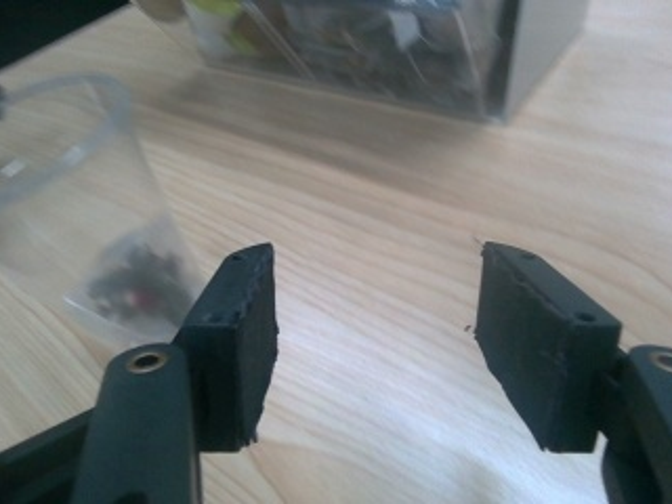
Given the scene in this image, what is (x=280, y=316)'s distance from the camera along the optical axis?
18.7 centimetres

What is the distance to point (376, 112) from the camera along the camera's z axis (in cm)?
27.8

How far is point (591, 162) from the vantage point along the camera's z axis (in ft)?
0.70

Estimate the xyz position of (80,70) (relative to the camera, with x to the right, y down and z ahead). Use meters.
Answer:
(-0.243, -0.173, 0.433)

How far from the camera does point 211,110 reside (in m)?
0.32

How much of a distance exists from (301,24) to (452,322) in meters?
0.18

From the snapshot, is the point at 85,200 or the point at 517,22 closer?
the point at 85,200

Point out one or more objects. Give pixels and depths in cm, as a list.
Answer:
- cup [30,211]: 11.9 cm

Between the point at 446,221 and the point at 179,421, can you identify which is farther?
the point at 446,221

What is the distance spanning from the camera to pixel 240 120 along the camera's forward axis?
0.996 ft

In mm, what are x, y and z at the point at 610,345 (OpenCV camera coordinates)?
(41, 14, 68)

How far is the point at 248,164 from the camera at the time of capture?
0.27 m

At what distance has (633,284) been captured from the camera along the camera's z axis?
16.5 cm

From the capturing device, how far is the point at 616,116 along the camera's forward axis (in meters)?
0.23

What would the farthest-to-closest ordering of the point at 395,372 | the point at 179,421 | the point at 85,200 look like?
the point at 395,372 > the point at 85,200 > the point at 179,421

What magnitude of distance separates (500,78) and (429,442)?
179 millimetres

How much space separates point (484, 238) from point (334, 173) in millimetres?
89

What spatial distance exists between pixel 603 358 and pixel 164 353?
67 millimetres
